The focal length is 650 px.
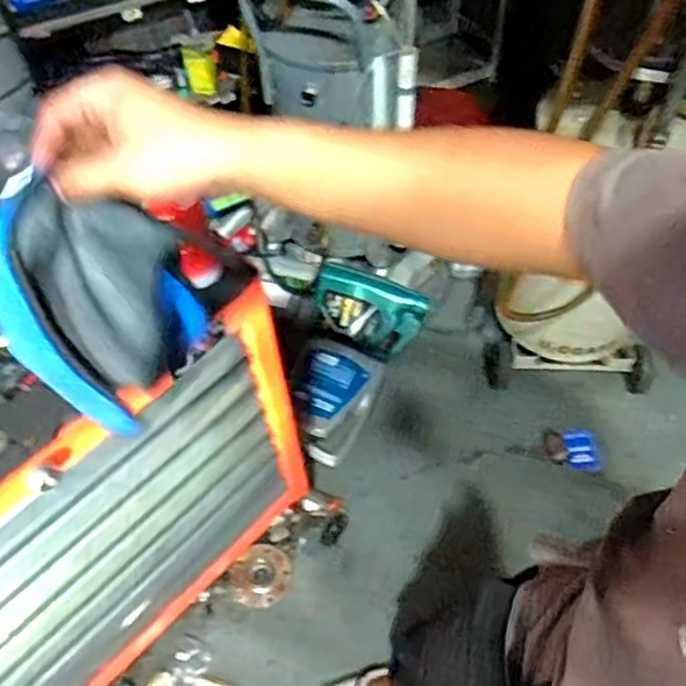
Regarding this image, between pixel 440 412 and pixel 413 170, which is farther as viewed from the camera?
pixel 440 412

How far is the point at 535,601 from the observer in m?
0.556

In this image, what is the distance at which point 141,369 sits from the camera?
0.477 metres

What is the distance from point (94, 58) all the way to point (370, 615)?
180.4cm

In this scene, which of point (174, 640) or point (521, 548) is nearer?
point (174, 640)

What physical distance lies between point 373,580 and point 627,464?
67.0 cm

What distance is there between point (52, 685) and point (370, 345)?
102.5 cm

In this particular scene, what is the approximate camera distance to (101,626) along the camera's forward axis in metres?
1.070

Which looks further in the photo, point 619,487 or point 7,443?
point 619,487

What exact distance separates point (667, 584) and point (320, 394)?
133.7 centimetres

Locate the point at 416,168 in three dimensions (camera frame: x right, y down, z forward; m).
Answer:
(0.046, -0.109, 0.406)

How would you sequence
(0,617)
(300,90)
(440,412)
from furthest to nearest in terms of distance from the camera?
1. (440,412)
2. (300,90)
3. (0,617)

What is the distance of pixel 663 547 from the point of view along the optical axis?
355 millimetres

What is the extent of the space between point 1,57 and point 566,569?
2.157 meters

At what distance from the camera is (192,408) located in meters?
0.905

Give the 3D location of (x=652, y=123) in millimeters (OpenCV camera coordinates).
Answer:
(534, -377, 1125)

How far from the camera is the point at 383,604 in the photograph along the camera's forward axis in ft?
4.767

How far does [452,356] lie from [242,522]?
28.58 inches

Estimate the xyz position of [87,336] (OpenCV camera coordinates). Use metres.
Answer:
(-0.180, -0.005, 0.460)

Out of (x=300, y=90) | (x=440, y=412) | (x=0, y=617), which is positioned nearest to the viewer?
(x=0, y=617)

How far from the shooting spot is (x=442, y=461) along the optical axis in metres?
1.639

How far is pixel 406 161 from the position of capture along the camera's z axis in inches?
16.01

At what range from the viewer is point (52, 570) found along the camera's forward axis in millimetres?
880
